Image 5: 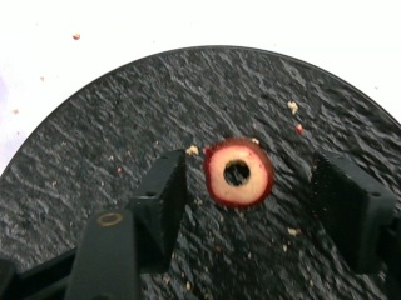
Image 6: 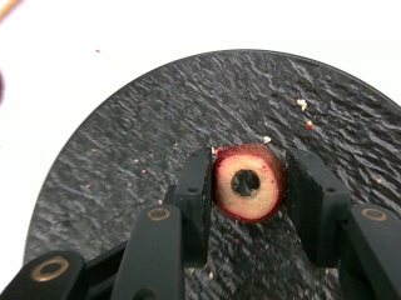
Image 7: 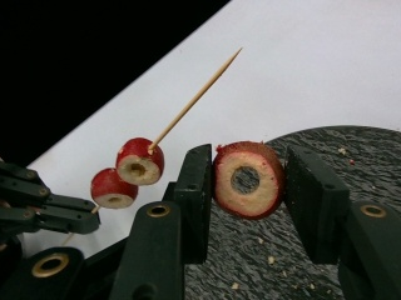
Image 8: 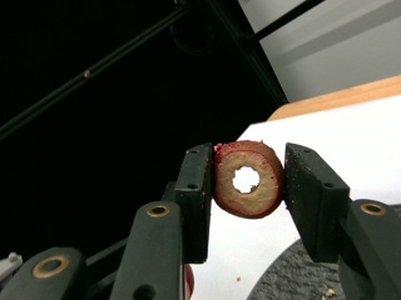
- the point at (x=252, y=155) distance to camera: 0.08 m
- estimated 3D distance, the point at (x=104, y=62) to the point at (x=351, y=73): 1.22 m
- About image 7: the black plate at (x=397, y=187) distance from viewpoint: 0.16 m
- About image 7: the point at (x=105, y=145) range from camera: 0.38 m
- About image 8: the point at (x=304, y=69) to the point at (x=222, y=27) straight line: 0.55 m
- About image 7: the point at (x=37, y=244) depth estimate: 0.32 m
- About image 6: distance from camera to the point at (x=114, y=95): 0.15 m
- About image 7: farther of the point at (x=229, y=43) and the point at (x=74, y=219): The point at (x=229, y=43)
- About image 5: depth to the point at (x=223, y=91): 0.13 m
